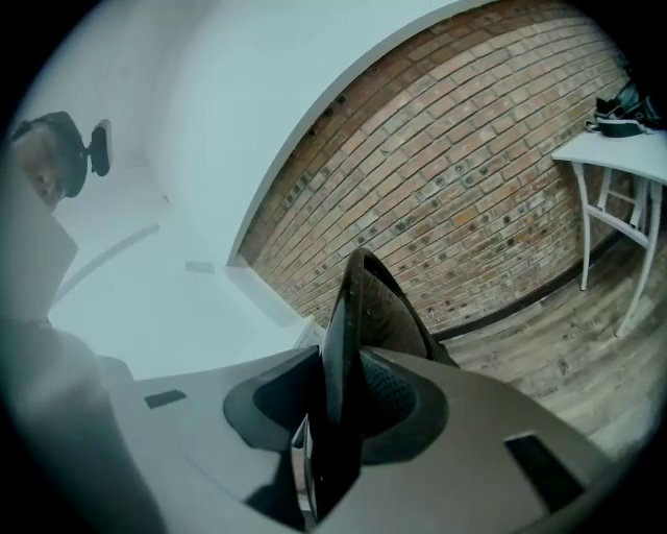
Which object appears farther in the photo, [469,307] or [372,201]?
[469,307]

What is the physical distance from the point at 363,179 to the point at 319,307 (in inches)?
34.47

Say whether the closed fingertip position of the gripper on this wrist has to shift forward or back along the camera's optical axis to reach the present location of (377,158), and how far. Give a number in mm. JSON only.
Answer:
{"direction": "forward", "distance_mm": 424}

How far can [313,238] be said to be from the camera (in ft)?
2.754

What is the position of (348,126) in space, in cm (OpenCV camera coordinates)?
(4.9, -57.2, 49.4)

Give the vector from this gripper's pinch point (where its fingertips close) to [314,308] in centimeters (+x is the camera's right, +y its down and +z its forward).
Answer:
(-16.0, 22.9, 105.8)

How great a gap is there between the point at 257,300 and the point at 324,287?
0.561 meters

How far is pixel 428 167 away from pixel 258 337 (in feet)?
4.627

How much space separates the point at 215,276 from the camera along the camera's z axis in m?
1.040

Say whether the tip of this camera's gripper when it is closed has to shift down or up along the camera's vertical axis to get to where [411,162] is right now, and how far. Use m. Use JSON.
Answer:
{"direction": "up", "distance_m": 0.467}

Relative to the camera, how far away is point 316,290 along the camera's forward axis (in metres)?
1.051

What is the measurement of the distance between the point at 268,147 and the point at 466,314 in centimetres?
128.9

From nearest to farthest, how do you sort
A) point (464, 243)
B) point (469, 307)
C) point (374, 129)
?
point (374, 129), point (464, 243), point (469, 307)

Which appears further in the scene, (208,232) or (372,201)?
(208,232)

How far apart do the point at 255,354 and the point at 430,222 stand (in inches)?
52.32

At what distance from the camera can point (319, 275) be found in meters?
0.969

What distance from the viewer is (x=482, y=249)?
551mm

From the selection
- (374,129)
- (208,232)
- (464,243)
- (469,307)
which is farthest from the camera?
(208,232)

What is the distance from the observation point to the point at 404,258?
2.346ft

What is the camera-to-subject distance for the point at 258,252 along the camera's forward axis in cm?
106.4

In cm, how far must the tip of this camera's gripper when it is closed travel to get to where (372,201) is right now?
65.2

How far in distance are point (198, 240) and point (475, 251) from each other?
1.795 metres

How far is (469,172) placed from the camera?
1.408 feet

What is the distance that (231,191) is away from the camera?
0.670 meters

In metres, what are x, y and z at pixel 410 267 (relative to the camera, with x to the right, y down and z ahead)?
(0.362, -0.017, 0.731)

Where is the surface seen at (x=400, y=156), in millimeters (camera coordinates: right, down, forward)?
(246, -435, 499)
